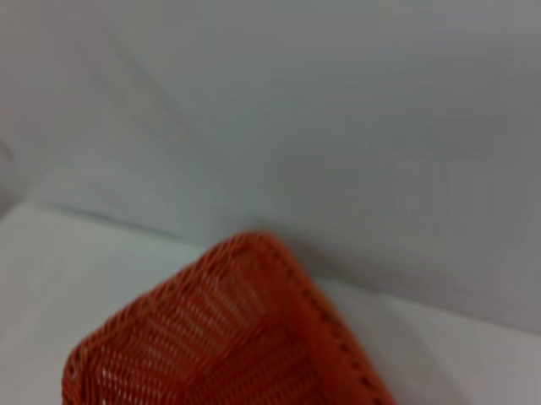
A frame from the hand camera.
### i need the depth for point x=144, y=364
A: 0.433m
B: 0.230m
A

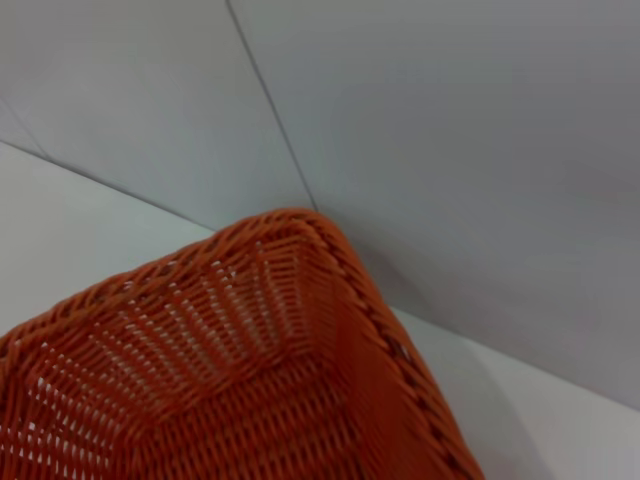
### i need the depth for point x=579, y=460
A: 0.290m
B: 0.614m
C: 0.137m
A

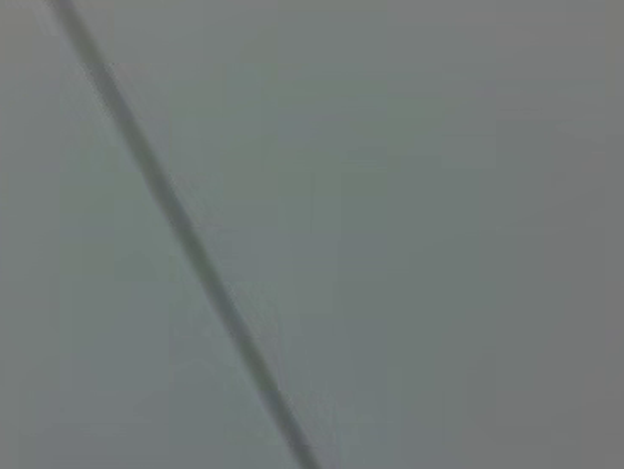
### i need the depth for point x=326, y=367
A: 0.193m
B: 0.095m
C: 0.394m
C

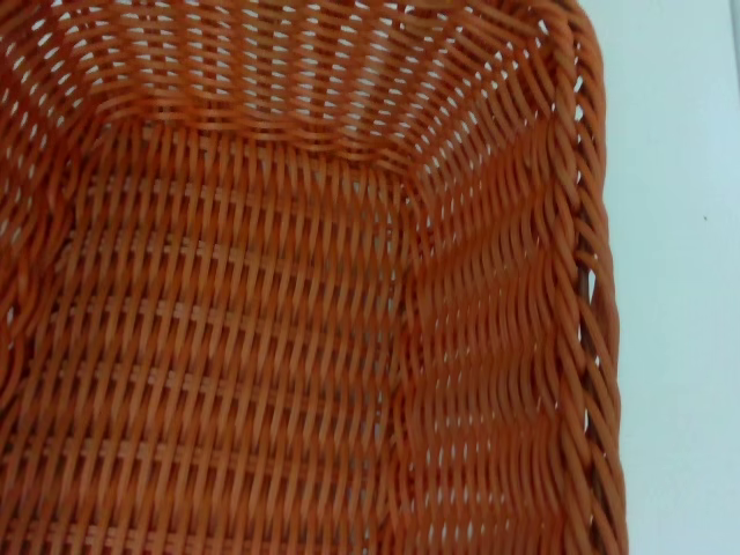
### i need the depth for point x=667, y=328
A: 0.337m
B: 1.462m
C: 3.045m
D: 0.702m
A

